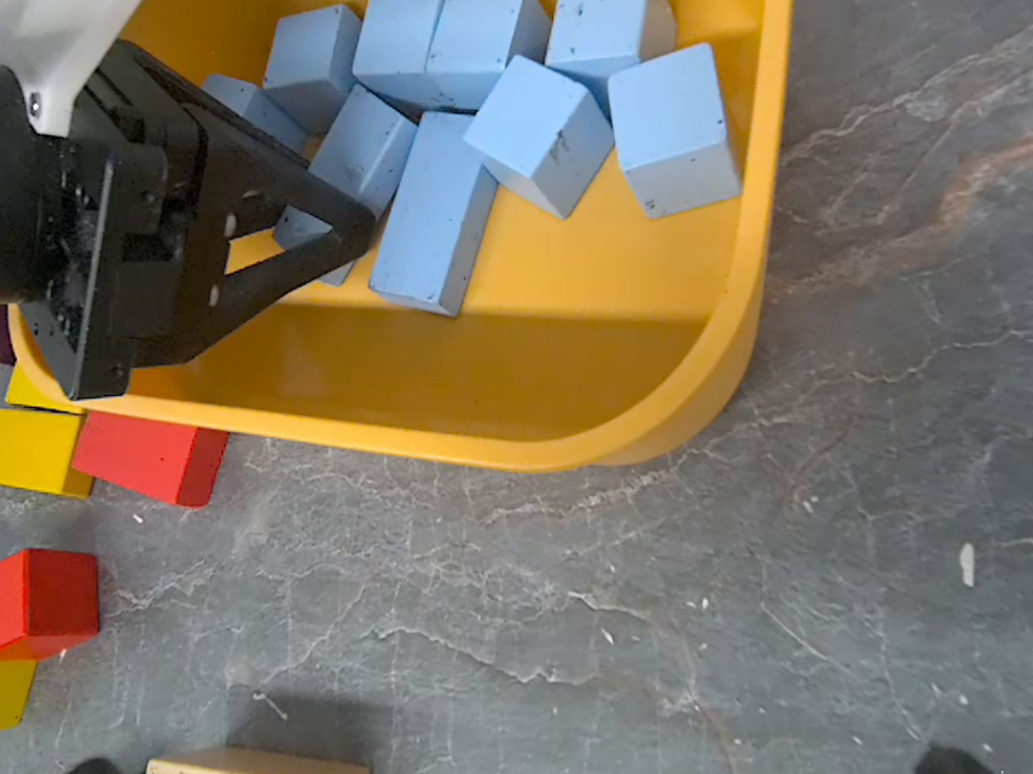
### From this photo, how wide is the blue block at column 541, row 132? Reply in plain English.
That'd be about 3.9 cm.

